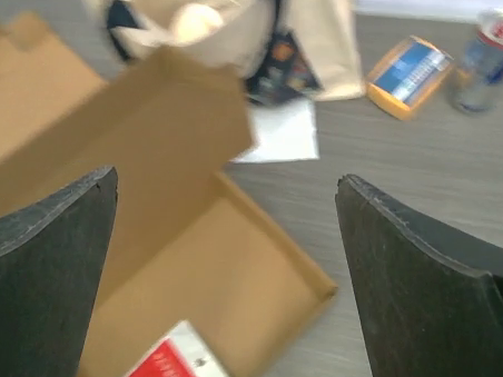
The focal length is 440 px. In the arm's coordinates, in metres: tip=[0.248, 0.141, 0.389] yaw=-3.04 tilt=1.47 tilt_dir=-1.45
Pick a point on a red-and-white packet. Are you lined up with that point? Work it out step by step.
Red-and-white packet: at (180, 365)
Going straight down, the gripper lands at: (292, 340)
Gap right in the picture ~ -0.117 m
Gap up in the picture ~ -0.022 m
Picture right, in the arm's axes = (cos(yaw), sin(yaw)) = (cos(-3.04), sin(-3.04)) = (-0.995, -0.101)
Picture up, in the arm's axes = (-sin(yaw), cos(yaw)) = (0.101, -0.995)
Move = gap right * picture right + gap up * picture up = -0.117 * (-0.995, -0.101) + (-0.022) * (0.101, -0.995) = (0.114, 0.034) m
Goal = tip + move = (0.248, 0.141) + (0.114, 0.034) = (0.362, 0.175) m
Distance to move = sqrt(0.114**2 + 0.034**2) = 0.119 m
Lined up (within 0.02 m)? 0.119 >= 0.02, so no
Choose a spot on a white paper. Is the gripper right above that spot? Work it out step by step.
White paper: at (284, 129)
Going straight down, the gripper lands at: (292, 340)
Gap right in the picture ~ 0.006 m
Gap up in the picture ~ 0.261 m
Picture right, in the arm's axes = (cos(yaw), sin(yaw)) = (cos(-3.04), sin(-3.04)) = (-0.995, -0.101)
Picture up, in the arm's axes = (-sin(yaw), cos(yaw)) = (0.101, -0.995)
Move = gap right * picture right + gap up * picture up = 0.006 * (-0.995, -0.101) + 0.261 * (0.101, -0.995) = (0.020, -0.260) m
Goal = tip + move = (0.248, 0.141) + (0.020, -0.260) = (0.268, -0.119) m
Distance to move = sqrt(0.020**2 + (-0.260)**2) = 0.261 m
Lined up (within 0.02 m)? 0.261 >= 0.02, so no
